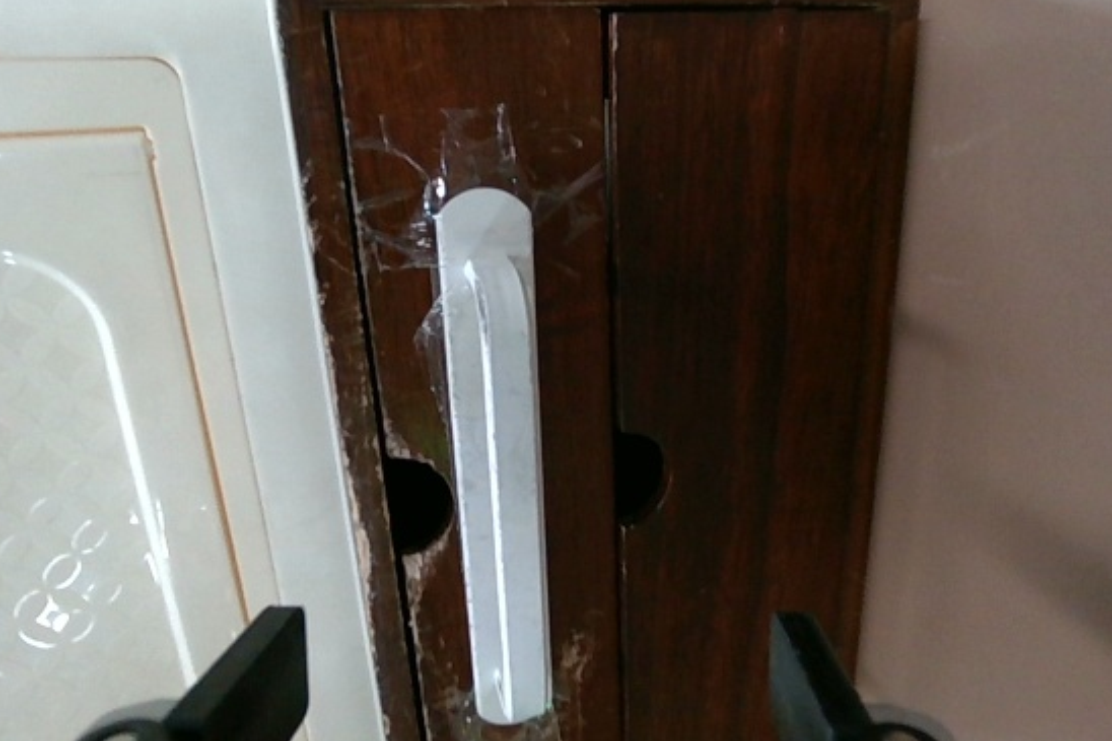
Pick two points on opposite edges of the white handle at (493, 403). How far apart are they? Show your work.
Real span ~ 18.6 cm
Edge pixels: (481, 189), (513, 724)
Span in pixels = sqrt((513 - 481)**2 + (724 - 189)**2) = 536 px
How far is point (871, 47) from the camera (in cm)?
26.6
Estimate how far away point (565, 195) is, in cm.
25.4
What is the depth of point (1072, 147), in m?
0.22
